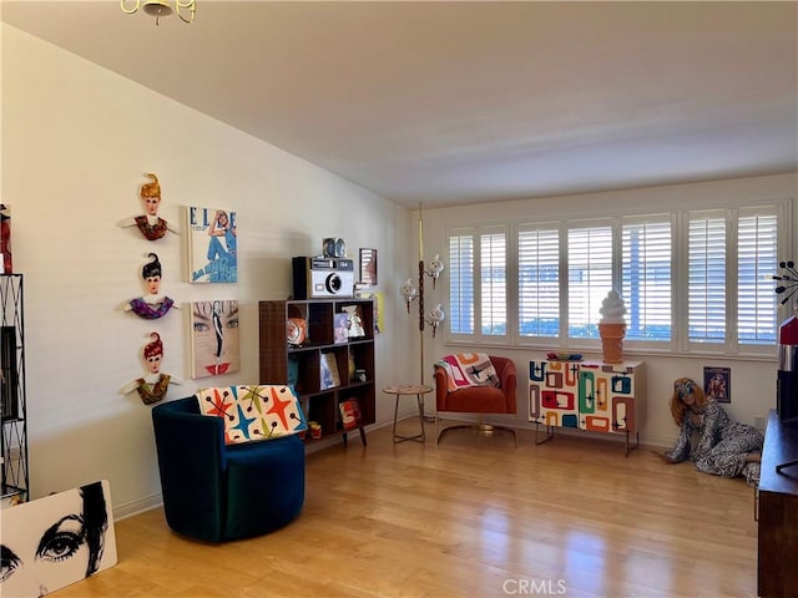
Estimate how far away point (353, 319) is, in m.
5.27
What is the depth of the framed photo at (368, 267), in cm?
564.5
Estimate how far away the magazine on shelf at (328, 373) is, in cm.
496.5
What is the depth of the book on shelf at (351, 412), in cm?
514.8
